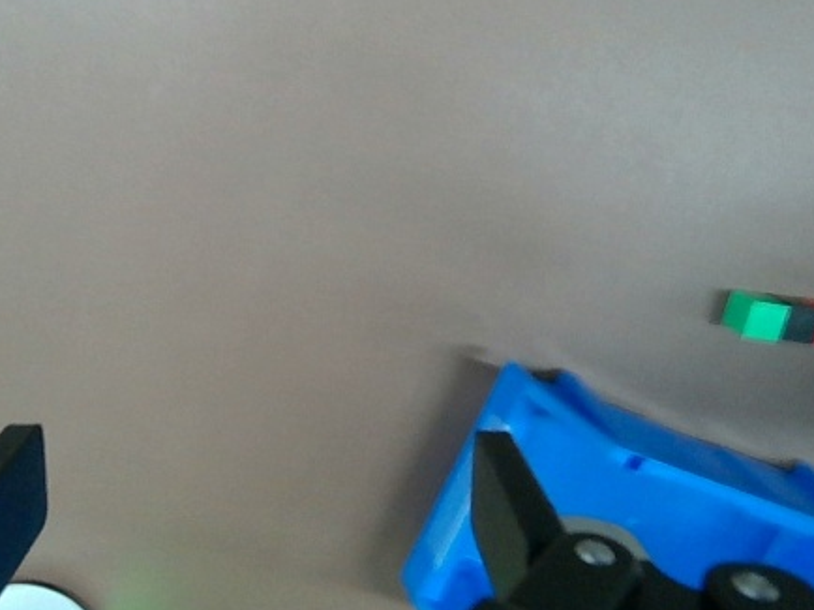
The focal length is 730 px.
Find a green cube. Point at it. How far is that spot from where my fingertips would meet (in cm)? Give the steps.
Where the fingertips would meet: at (260, 476), depth ≈ 16.4 cm
Green cube: at (756, 316), depth ≈ 65.6 cm
Ahead = object depth - fingertip depth = 65.6 - 16.4 = 49.2 cm
Right of the fingertips ≈ 42.1 cm
Down from the fingertips ≈ 4.2 cm
Straight-line distance = √(ahead² + right² + down²) = √(49.2² + 42.1² + 4.2²) = 64.9 cm
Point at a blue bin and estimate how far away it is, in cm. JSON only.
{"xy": [702, 520], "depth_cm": 71.5}
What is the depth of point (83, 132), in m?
0.644
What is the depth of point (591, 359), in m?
0.686
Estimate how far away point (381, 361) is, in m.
0.686
